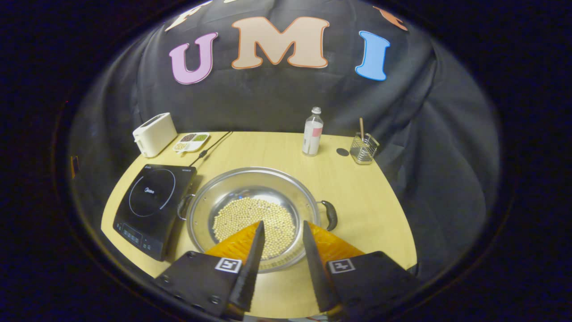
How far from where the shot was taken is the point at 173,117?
1.711 feet

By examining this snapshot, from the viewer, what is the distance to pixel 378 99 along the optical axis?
0.479m

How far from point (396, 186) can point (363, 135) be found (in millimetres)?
518

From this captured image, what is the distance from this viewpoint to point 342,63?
38.7 centimetres

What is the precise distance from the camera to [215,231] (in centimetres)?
27.3

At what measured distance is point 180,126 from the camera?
1.849 ft

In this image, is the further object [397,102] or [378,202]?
[397,102]

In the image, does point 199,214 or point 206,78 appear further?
point 206,78

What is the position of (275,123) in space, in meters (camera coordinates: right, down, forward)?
(-0.052, -0.207, 0.618)

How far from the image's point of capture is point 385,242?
0.840 feet

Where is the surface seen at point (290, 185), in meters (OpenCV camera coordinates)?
(0.009, 0.056, 0.335)

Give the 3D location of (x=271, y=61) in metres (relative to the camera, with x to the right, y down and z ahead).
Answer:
(-0.056, -0.437, 0.400)

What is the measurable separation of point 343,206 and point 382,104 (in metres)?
0.544

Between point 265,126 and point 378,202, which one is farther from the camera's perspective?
point 265,126

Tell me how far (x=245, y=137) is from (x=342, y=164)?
42.9cm

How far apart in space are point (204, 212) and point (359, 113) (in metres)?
0.709

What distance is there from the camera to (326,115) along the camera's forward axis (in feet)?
1.884

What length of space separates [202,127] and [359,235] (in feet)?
2.541

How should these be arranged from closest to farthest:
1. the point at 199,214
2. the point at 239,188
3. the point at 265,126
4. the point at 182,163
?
the point at 199,214
the point at 239,188
the point at 182,163
the point at 265,126

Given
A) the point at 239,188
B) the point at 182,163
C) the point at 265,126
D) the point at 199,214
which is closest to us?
the point at 199,214

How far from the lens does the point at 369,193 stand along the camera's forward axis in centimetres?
39.7

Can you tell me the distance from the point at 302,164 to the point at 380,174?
316mm

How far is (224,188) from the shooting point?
1.107ft
